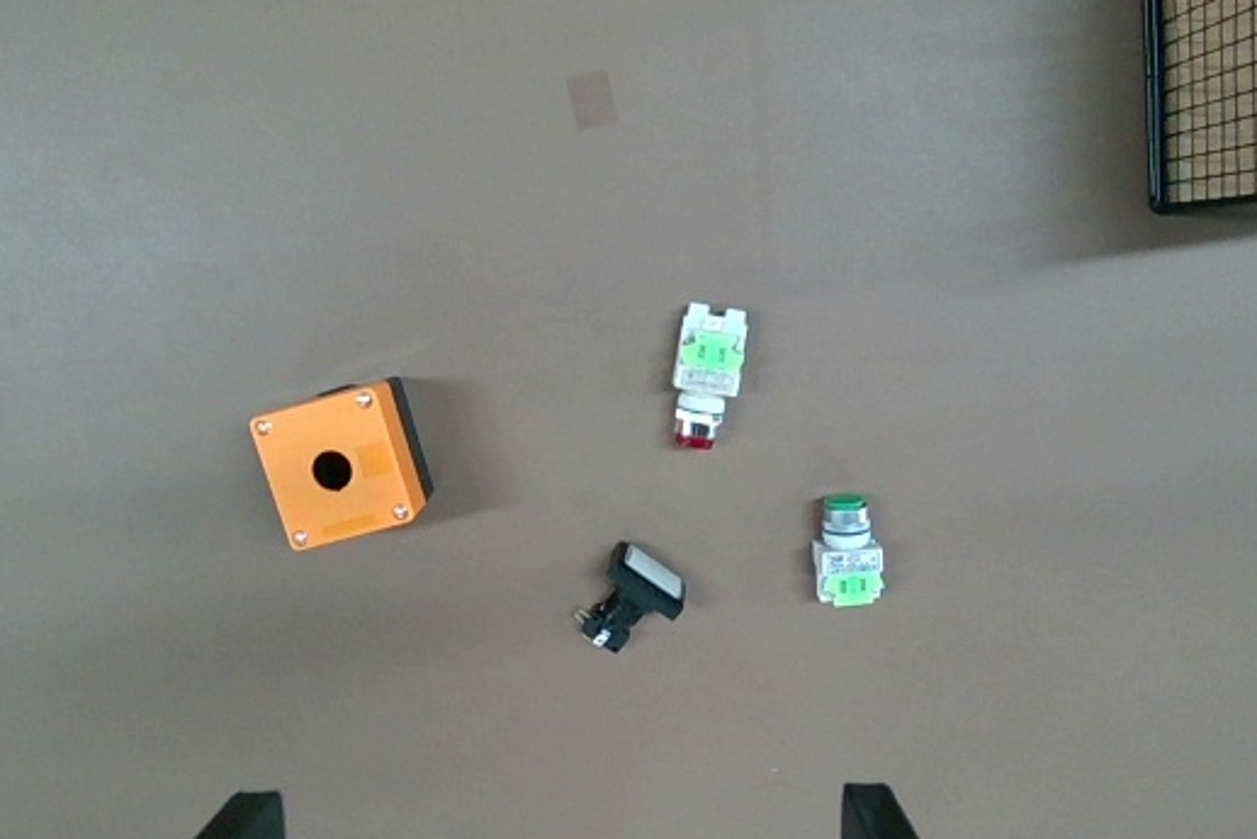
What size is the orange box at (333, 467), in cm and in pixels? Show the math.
Physical size ~ 8.2 cm
Opposite edges: (271, 486), (418, 442)
Size in pixels = sqrt((418 - 271)**2 + (486 - 442)**2) = 153 px
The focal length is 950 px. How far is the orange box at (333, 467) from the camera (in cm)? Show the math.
Depth = focal length * physical size / size in pixels = 950 * 8.2 / 153 = 50.9 cm
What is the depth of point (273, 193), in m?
0.540
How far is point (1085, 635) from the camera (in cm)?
60.2
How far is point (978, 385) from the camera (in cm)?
57.0
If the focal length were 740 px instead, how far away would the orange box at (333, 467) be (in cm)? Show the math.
Depth = focal length * physical size / size in pixels = 740 * 8.2 / 153 = 39.7 cm
